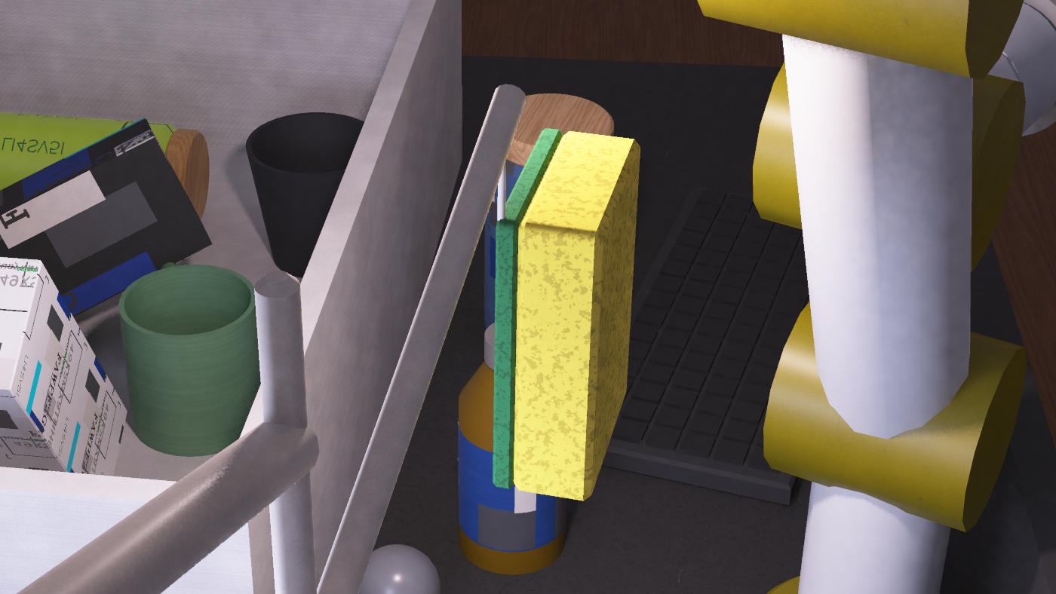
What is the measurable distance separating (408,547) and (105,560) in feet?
2.131

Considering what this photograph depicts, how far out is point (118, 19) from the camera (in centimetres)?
129.6

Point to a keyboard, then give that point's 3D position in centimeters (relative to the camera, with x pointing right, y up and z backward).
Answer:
(710, 348), at (10.6, -3.0, -112.0)

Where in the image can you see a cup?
(299, 194)

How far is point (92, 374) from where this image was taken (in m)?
0.955

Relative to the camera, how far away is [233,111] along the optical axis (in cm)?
132.4

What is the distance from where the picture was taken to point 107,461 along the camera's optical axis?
99.1 cm

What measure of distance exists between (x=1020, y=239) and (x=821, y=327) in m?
1.892

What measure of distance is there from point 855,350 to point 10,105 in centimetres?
79.1

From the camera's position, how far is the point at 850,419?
2.564ft

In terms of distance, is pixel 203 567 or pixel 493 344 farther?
pixel 493 344

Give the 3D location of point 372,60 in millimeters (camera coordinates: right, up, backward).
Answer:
(-104, 159, -1291)

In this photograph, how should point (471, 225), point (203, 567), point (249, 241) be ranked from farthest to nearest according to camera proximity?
point (249, 241)
point (203, 567)
point (471, 225)

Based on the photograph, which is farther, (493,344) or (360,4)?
(360,4)

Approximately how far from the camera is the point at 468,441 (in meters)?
0.943

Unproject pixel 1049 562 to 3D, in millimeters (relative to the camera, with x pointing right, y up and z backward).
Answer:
(217, -110, -800)

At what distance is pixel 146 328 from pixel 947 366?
49.2 cm

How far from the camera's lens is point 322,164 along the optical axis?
1229mm

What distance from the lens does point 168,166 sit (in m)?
1.093
